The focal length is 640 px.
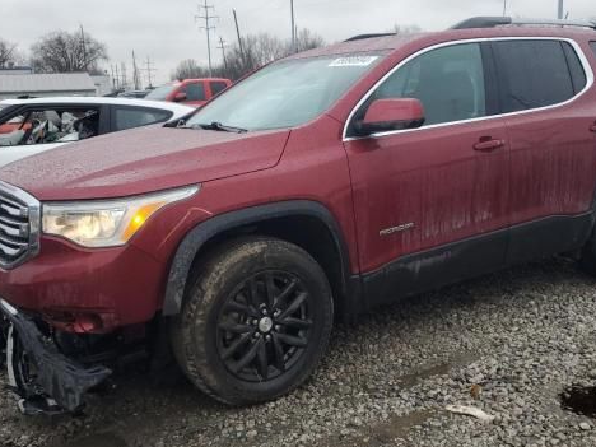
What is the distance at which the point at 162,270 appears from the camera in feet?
9.40

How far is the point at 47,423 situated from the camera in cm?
317

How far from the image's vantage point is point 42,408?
9.77 feet

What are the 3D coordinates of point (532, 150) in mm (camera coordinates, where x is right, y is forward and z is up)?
(1515, 4101, 467)

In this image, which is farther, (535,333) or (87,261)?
(535,333)

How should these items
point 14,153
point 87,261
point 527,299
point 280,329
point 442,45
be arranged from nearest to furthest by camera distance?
point 87,261
point 280,329
point 442,45
point 527,299
point 14,153

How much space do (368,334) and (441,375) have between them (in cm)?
70

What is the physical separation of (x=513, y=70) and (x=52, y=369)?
3.31 m

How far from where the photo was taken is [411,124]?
3357 mm

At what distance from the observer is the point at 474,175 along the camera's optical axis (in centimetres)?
384

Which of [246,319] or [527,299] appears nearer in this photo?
[246,319]

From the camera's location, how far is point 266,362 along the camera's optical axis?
3240mm

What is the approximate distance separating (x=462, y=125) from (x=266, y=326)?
68.0 inches

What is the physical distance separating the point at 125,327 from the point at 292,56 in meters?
2.49

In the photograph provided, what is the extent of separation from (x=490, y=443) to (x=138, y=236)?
1.84 meters

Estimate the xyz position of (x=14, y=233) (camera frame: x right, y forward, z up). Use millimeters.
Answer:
(-1320, 2992, -48)

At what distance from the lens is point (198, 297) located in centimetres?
298

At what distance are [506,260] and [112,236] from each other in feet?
8.49

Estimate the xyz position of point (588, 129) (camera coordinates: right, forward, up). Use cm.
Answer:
(202, 441, 65)

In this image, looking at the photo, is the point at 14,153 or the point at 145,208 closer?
the point at 145,208

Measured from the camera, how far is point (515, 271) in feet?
17.4

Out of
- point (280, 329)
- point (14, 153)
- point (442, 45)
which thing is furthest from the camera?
point (14, 153)

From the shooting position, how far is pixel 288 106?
3.77 meters
